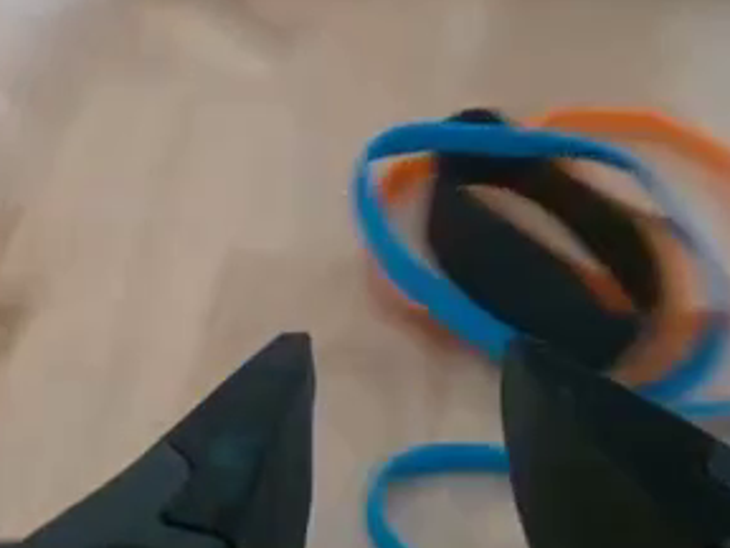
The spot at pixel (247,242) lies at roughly 6.8 inches from the camera.
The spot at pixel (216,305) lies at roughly 6.4 inches from the camera.
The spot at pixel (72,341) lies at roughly 6.2 inches from the camera.
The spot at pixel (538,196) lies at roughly 6.0 inches from the camera.
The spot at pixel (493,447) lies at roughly 5.7 inches from the camera.
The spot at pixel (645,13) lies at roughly 8.6 inches from the camera.
